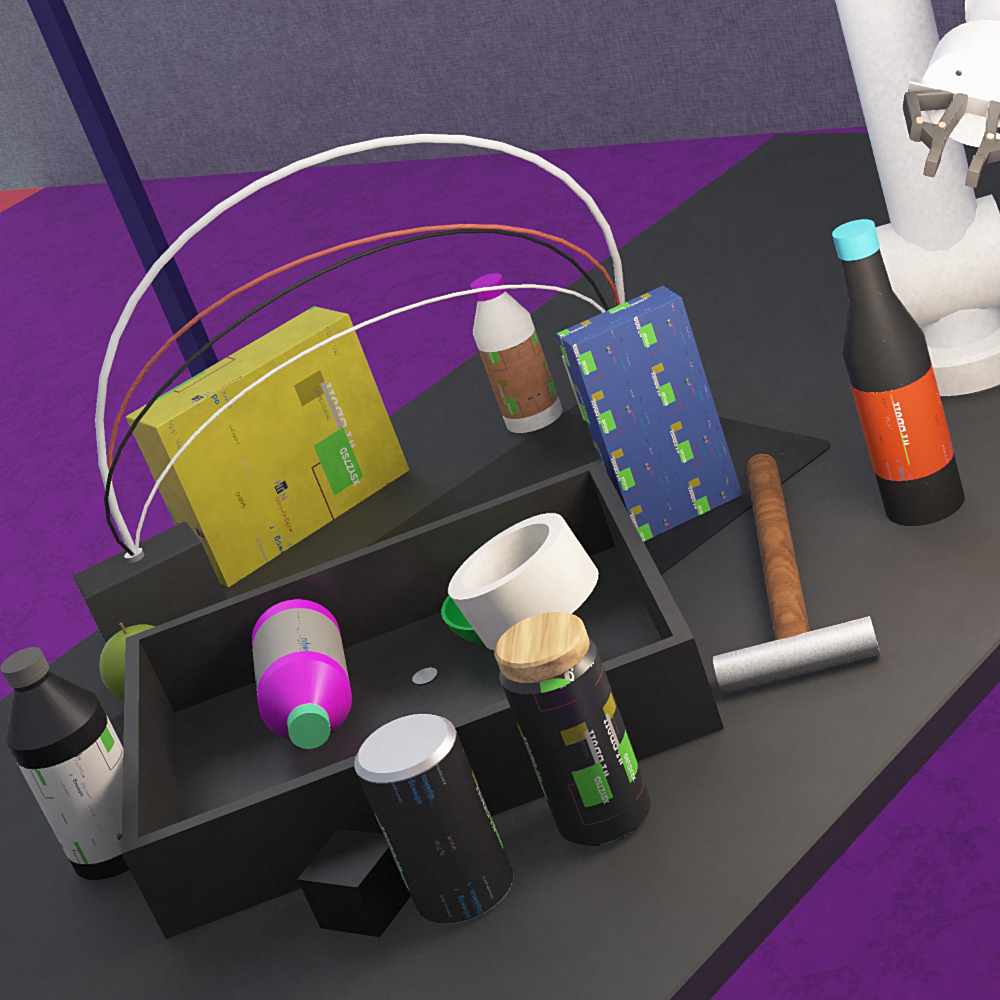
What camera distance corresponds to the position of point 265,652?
4.876ft

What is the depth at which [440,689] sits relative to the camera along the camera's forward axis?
1.486m

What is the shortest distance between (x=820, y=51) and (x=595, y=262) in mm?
2836

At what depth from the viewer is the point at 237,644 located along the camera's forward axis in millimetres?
1571

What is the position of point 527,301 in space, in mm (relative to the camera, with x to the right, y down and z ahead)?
(57, -410, 4092)

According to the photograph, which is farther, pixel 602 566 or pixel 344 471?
pixel 344 471

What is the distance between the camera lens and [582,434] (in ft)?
5.888

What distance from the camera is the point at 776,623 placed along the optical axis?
138.1cm

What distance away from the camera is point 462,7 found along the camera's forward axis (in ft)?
15.889

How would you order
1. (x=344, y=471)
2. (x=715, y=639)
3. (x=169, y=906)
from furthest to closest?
(x=344, y=471)
(x=715, y=639)
(x=169, y=906)

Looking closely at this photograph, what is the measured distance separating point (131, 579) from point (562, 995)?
2.077 ft

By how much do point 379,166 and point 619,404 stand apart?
385.5cm

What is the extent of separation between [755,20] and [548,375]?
2.752 meters

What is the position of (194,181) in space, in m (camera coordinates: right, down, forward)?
(-0.887, -0.924, 5.756)

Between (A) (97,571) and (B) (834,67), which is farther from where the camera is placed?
(B) (834,67)

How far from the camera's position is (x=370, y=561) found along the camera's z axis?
1.560m

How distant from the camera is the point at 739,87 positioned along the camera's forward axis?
448.8 centimetres
